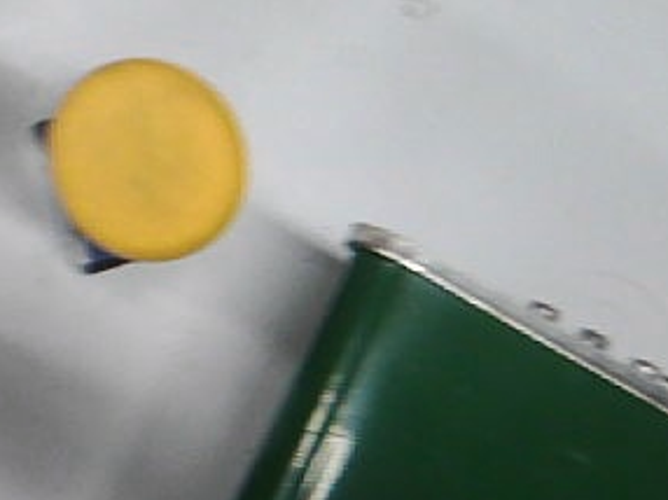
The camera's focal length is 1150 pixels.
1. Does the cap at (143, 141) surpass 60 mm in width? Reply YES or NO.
NO.
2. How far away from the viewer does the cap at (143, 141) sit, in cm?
About 21.8 cm.
